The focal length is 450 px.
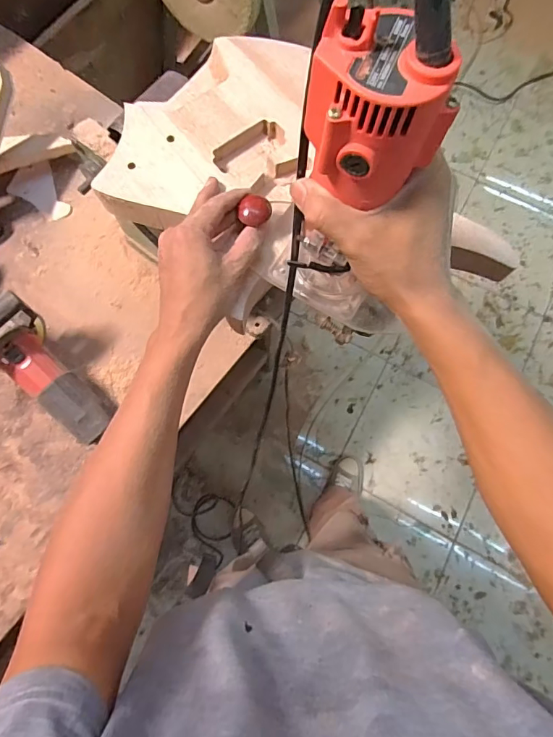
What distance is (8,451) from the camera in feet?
2.220

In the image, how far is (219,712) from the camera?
275mm

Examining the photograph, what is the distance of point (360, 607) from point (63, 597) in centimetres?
24.8

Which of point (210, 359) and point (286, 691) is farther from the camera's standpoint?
point (210, 359)

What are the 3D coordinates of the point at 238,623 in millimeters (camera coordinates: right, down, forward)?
(-32, 211, 381)

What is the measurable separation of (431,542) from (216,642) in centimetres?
115.4

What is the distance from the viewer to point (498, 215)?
63.41 inches

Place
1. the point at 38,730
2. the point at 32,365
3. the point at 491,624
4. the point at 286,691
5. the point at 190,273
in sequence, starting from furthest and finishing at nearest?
the point at 491,624, the point at 32,365, the point at 190,273, the point at 286,691, the point at 38,730

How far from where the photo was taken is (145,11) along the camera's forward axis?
3.549 ft

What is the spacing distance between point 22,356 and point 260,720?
55.1cm

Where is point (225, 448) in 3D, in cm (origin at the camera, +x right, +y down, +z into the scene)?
(-15.5, 23.9, 135.2)

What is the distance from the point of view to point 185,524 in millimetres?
1289

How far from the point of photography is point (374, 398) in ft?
4.717

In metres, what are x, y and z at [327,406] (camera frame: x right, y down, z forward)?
(0.160, 0.118, 1.441)

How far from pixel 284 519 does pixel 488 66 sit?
1919 millimetres

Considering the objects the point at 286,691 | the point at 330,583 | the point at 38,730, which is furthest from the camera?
the point at 330,583

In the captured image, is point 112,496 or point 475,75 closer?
point 112,496

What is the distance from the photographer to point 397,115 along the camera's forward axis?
21.9 centimetres

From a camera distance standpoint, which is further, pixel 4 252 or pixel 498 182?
pixel 498 182

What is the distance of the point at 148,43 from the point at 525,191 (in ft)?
4.425

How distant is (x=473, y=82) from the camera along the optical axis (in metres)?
1.769

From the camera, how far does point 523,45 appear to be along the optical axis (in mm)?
1752

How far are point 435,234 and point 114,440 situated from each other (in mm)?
279
